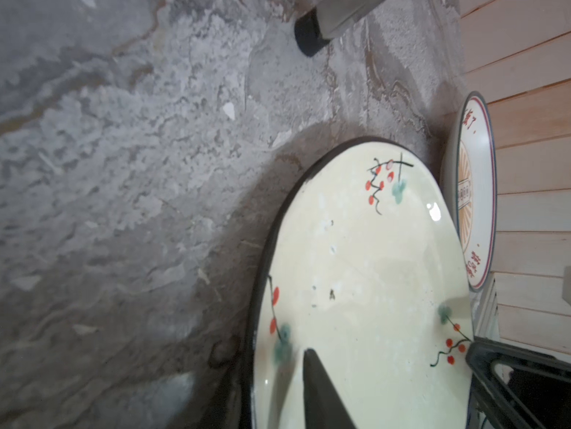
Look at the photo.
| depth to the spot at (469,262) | 303 millimeters |
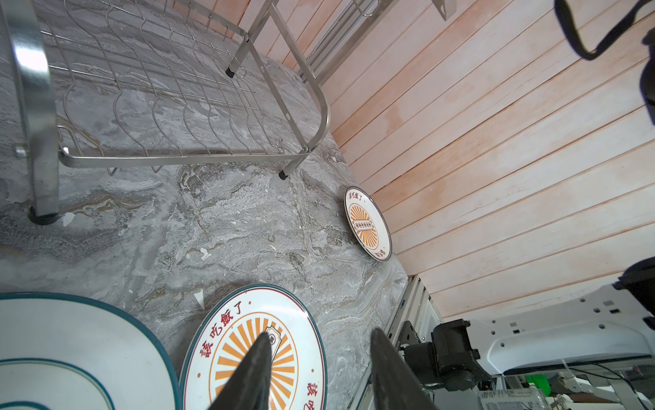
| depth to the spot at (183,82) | 361 millimeters |
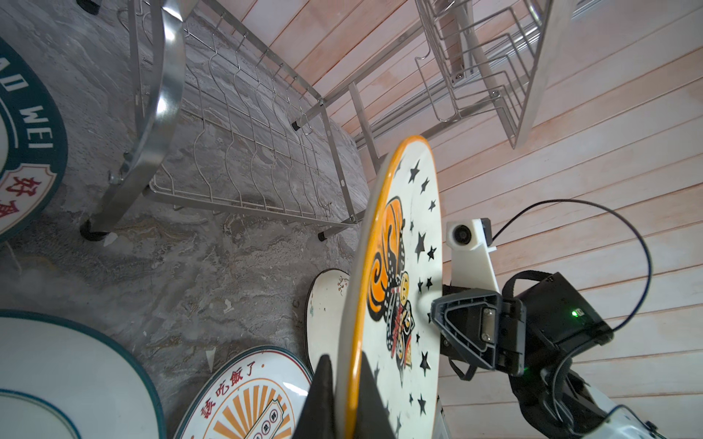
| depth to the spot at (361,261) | 73 millimeters |
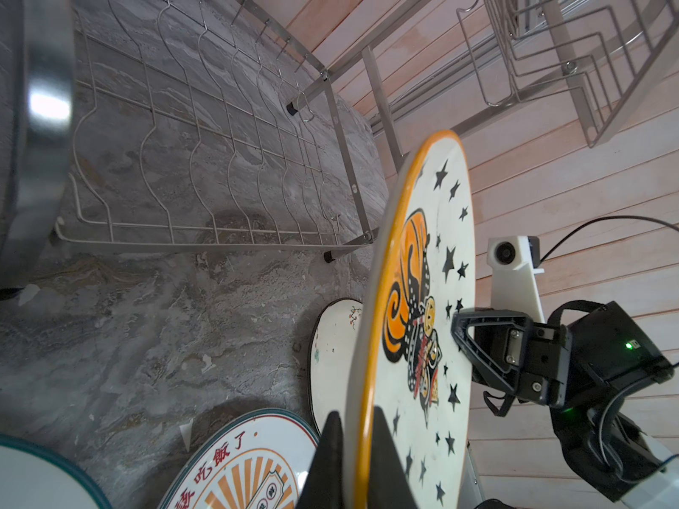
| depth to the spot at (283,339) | 316 millimeters |
